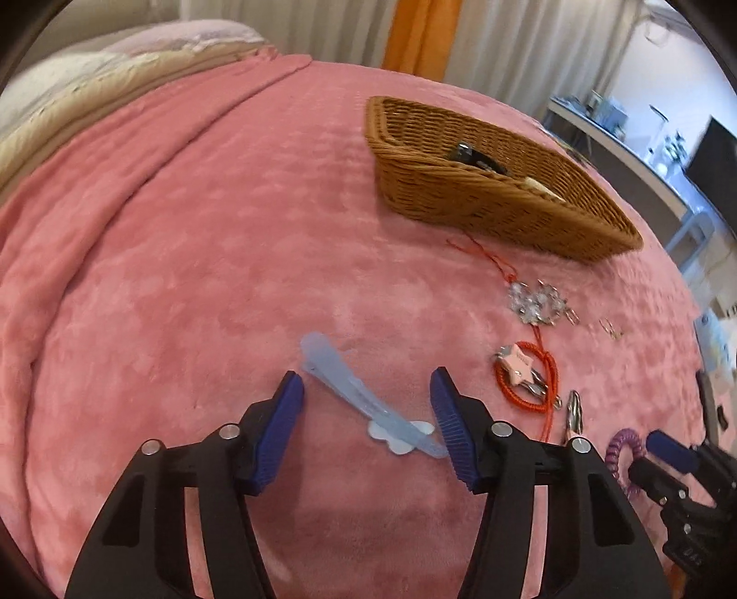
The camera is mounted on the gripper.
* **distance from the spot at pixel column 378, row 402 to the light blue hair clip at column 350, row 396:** 1.2 cm.
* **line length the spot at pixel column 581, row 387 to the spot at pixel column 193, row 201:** 30.4 cm.
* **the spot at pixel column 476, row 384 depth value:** 13.0 cm.
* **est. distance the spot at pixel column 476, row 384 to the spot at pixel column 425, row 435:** 3.9 cm.
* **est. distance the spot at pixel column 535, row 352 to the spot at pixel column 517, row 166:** 26.3 cm.
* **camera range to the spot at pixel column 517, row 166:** 28.9 cm.
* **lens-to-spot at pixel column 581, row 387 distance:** 13.8 cm.
